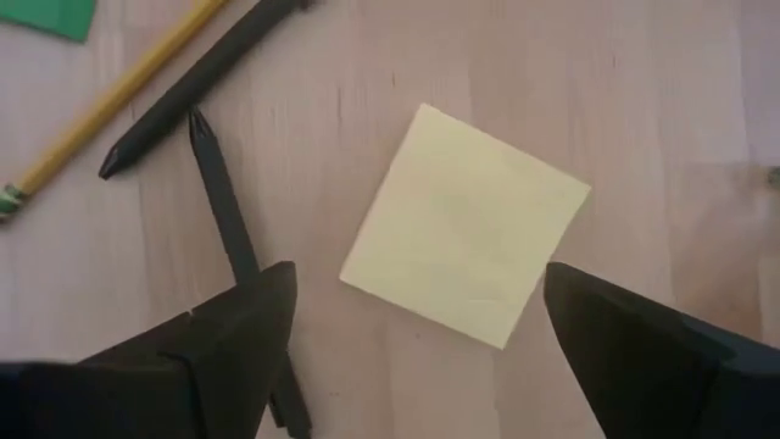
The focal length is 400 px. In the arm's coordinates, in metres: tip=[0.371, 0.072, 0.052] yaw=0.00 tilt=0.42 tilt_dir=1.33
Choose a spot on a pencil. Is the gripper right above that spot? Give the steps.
Pencil: at (20, 189)
Where the gripper would land: (402, 268)
Offset right in the image: about -0.144 m
Offset up in the image: about 0.030 m
Image right, in the arm's axes = (cos(yaw), sin(yaw)) = (cos(0.00), sin(0.00)) = (1.000, 0.000)
Image up, in the arm's axes = (-sin(yaw), cos(yaw)) = (0.000, 1.000)
Move = offset right * image right + offset up * image up = -0.144 * (1.000, 0.000) + 0.030 * (0.000, 1.000) = (-0.144, 0.030) m
New position = tip + move = (0.371, 0.072) + (-0.144, 0.030) = (0.227, 0.102) m
Length of the move = sqrt((-0.144)^2 + 0.030^2) = 0.147 m
Lined up (within 0.02 m)? 0.147 >= 0.02, so no
